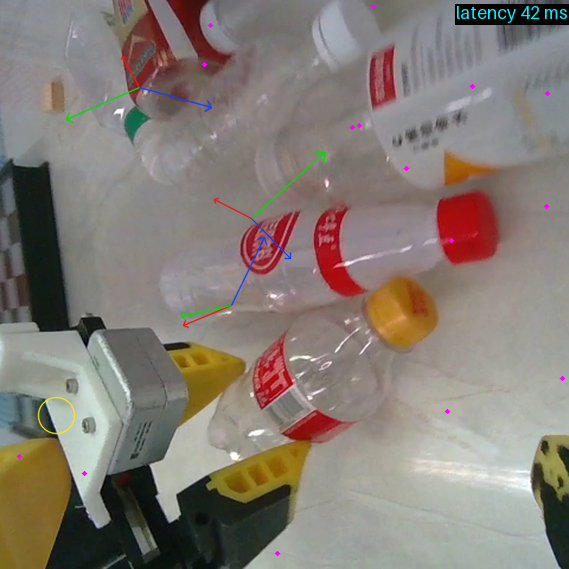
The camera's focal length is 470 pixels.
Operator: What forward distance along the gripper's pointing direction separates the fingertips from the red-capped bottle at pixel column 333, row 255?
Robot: Roughly 136 millimeters
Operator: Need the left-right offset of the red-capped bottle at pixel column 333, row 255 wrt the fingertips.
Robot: 17 millimeters to the right
